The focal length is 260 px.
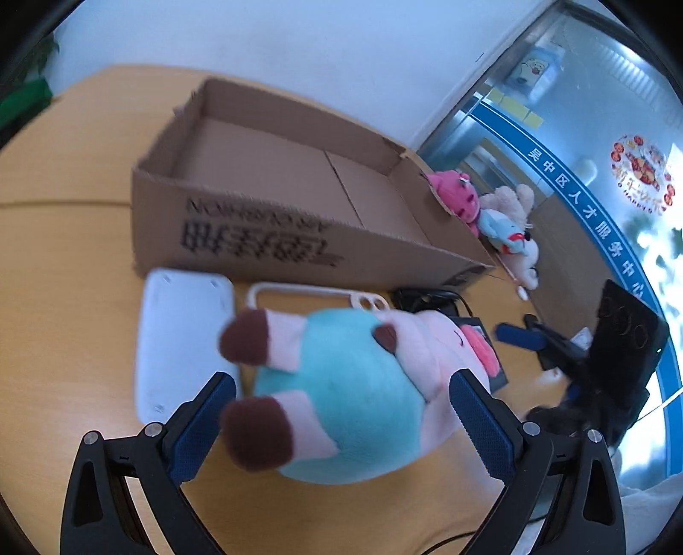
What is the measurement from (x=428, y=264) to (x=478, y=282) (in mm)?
320

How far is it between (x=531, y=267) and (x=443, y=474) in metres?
0.779

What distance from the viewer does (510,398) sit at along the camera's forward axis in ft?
1.109

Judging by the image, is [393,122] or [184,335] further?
[393,122]

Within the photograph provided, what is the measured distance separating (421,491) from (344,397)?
6.65 inches

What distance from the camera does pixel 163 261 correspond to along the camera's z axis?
0.152m

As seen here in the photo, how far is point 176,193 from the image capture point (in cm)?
11.3

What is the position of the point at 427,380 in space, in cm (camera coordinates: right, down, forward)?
(4.0, 3.9, 11.4)

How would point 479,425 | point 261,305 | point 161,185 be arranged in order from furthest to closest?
1. point 261,305
2. point 161,185
3. point 479,425

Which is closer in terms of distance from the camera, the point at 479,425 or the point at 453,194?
the point at 479,425

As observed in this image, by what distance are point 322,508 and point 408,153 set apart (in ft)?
3.786

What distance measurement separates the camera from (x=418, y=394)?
4.43 inches

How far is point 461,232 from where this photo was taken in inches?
16.10

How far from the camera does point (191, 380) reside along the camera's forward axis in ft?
0.408

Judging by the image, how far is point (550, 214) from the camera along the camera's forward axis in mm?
703

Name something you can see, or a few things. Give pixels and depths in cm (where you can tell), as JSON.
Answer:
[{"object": "cream phone case", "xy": [320, 299], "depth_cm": 24.3}, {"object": "teal outfit", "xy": [354, 397], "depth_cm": 9.9}, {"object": "yellow table", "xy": [64, 299]}]

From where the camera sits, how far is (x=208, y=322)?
0.150m

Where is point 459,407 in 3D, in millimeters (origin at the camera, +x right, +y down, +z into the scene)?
(51, 48, 100)
